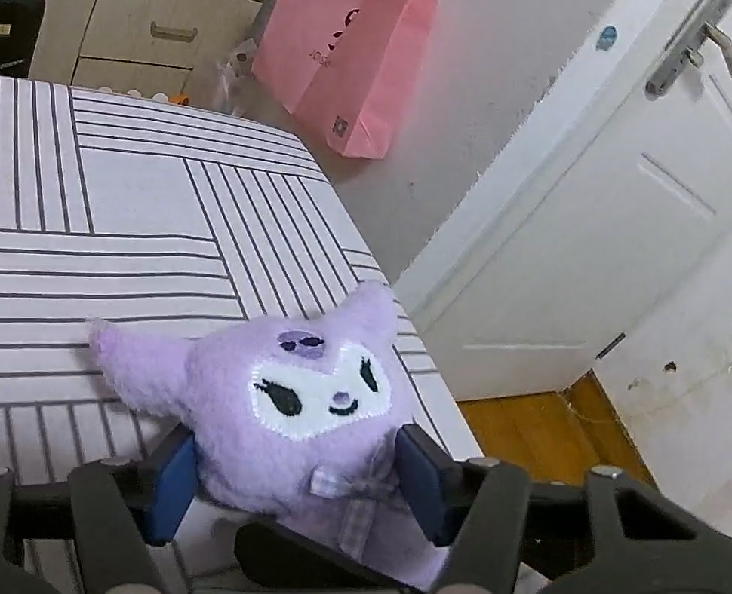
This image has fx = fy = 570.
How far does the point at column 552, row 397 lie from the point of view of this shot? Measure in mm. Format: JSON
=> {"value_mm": 1569}
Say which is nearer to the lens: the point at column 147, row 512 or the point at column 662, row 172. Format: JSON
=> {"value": "point at column 147, row 512"}
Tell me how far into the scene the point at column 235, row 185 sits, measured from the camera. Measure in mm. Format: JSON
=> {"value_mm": 269}
